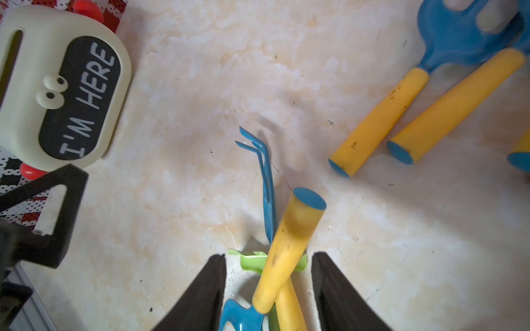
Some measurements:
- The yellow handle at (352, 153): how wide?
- 2.1 cm.
